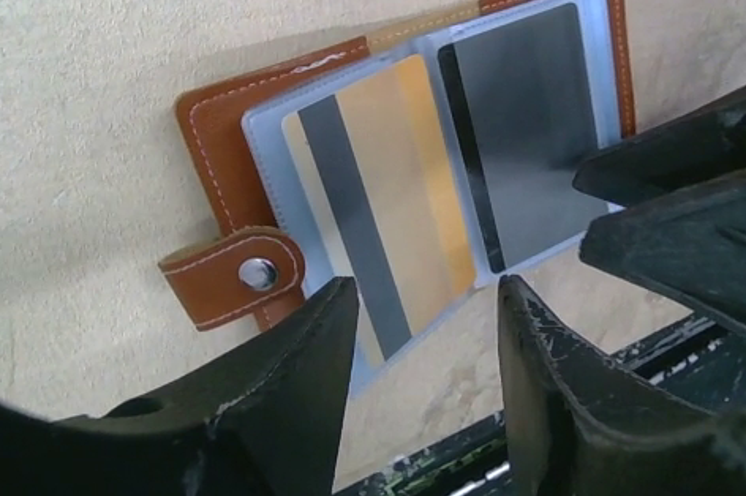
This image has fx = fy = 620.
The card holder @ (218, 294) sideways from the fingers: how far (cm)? 5.4cm left.
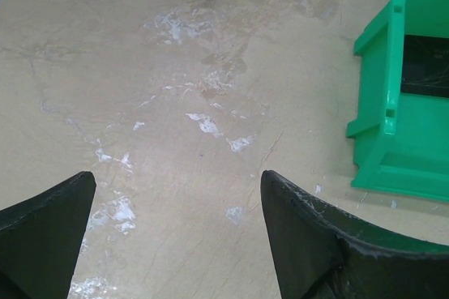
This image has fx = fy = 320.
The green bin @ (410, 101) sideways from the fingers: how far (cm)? 22.8cm right.
